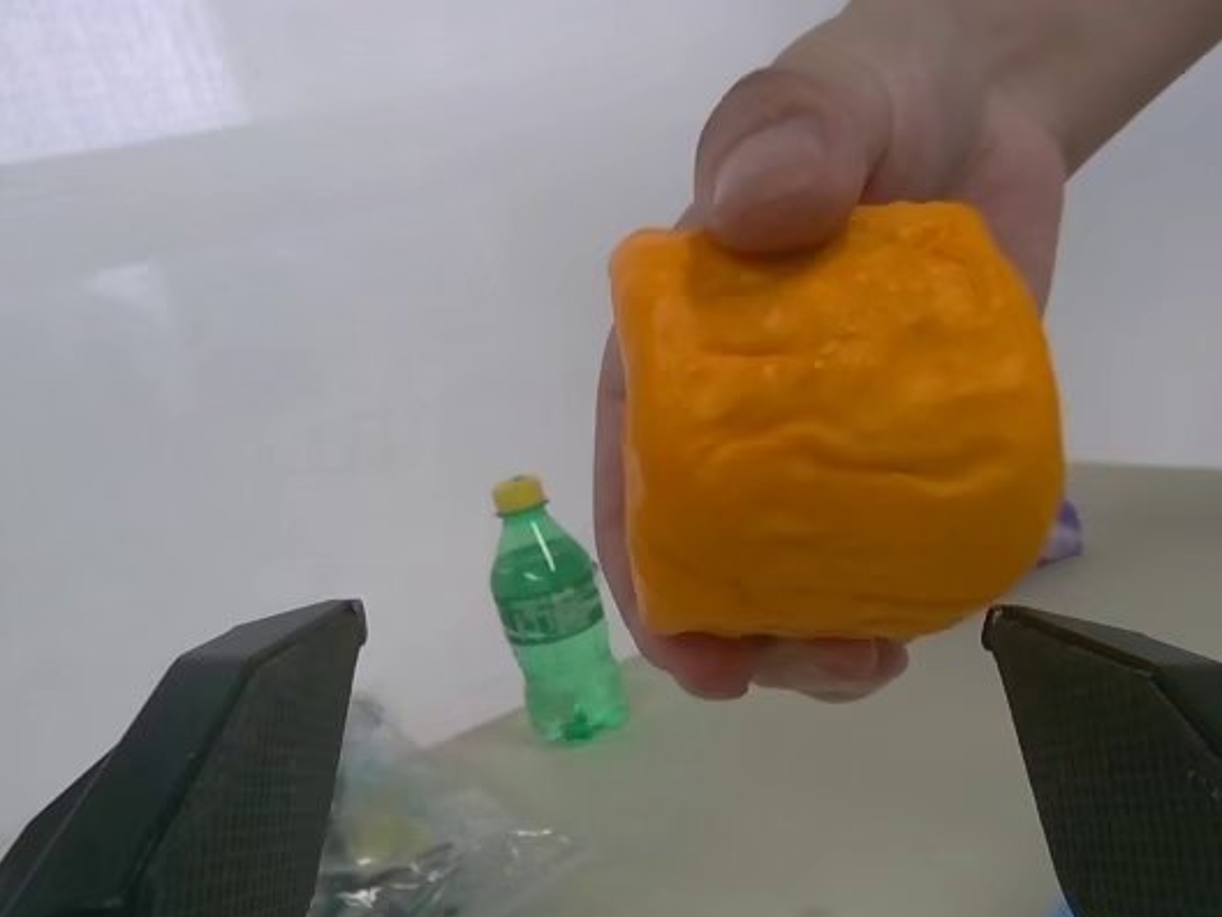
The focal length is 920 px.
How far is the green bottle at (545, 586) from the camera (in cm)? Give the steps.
Real size ≈ 16.5 cm
Opposite edges: (514, 480), (591, 737)
Apparent size = sqrt((591 - 514)^2 + (737 - 480)^2) = 268 px
Depth = focal length * real size / apparent size = 920 * 16.5 / 268 = 56.6 cm
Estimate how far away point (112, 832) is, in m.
0.061
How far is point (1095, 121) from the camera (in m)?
0.189
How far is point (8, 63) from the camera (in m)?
0.500
